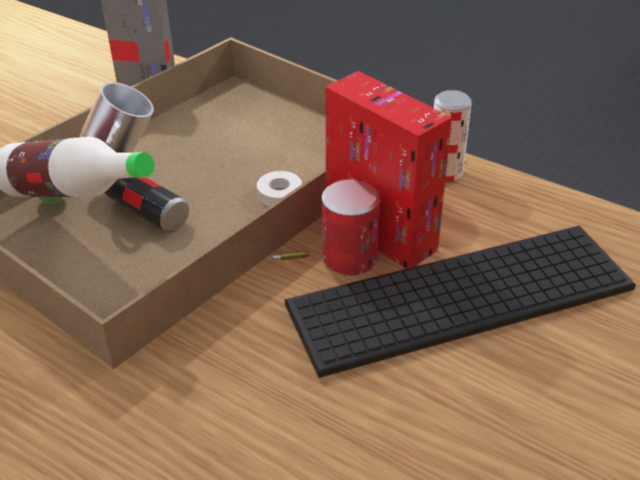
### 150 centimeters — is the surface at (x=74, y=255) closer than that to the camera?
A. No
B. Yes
B.

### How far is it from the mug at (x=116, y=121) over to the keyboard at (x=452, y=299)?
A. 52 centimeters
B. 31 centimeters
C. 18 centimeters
A.

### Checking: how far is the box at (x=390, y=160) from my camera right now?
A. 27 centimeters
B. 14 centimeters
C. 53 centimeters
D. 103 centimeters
D.

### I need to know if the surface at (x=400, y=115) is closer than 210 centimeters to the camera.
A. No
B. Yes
B.

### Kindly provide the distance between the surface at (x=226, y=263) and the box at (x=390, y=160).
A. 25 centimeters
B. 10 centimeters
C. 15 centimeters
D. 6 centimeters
A.

